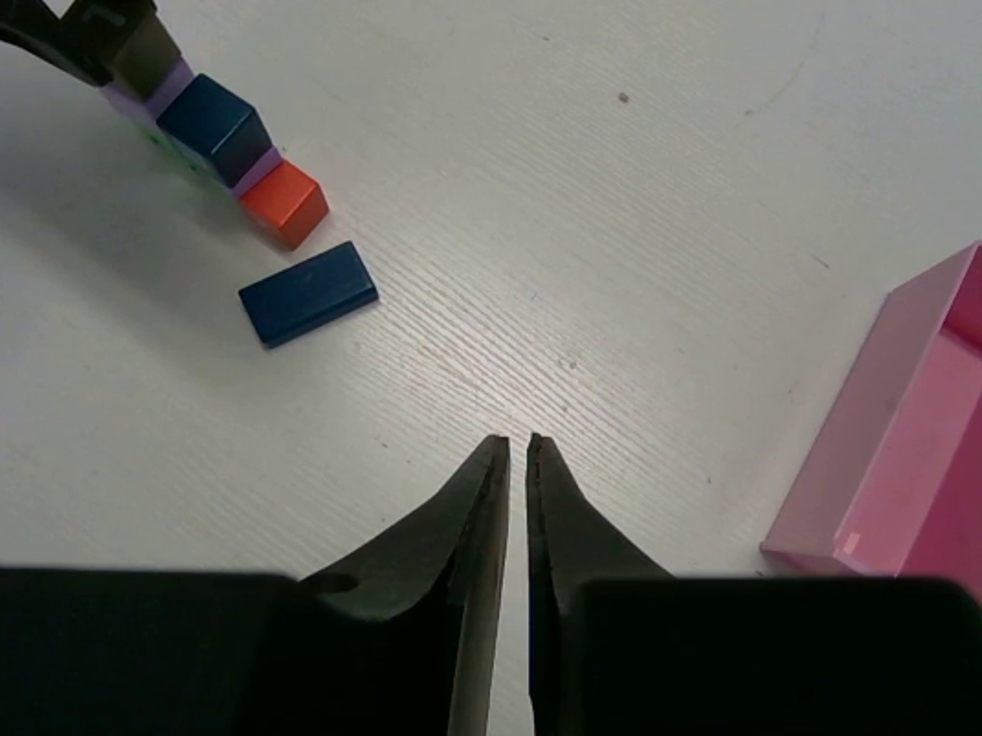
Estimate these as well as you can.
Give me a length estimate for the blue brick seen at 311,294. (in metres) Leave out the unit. 0.06
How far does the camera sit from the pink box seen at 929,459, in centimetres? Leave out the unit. 38
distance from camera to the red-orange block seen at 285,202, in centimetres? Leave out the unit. 34
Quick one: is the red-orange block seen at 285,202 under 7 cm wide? yes
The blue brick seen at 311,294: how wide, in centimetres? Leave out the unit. 3
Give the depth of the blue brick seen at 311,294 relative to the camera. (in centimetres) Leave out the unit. 35
